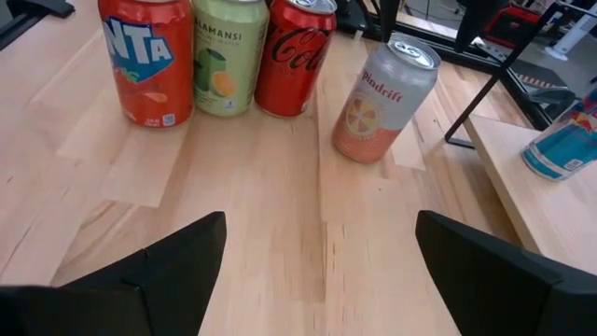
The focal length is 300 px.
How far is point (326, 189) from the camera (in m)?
0.301
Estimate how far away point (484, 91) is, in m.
0.356
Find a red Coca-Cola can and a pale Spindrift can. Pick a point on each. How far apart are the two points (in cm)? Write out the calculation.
Red Coca-Cola can: at (301, 28), depth ≈ 26.8 cm
Pale Spindrift can: at (396, 79), depth ≈ 25.9 cm
Difference across the image ≈ 9.5 cm
Depth difference = 26.8 - 25.9 = 0.9 cm
Distance = √(difference across the image² + depth difference²) = √(9.5² + 0.9²) = 9.5 cm
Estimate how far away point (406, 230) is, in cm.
29.6
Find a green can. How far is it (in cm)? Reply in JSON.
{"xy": [230, 20], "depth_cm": 24.4}
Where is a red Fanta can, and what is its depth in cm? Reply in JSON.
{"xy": [147, 24], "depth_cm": 21.1}
